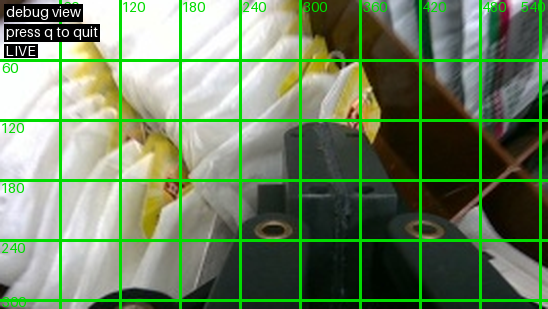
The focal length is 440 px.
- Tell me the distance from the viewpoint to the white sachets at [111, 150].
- It's roughly 12.9 centimetres from the lens.
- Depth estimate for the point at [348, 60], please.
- 14.4 centimetres.
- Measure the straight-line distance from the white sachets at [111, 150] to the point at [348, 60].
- Just about 7.8 centimetres.
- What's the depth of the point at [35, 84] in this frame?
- Roughly 12.7 centimetres.
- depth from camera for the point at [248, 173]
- It's roughly 13.0 centimetres from the lens.
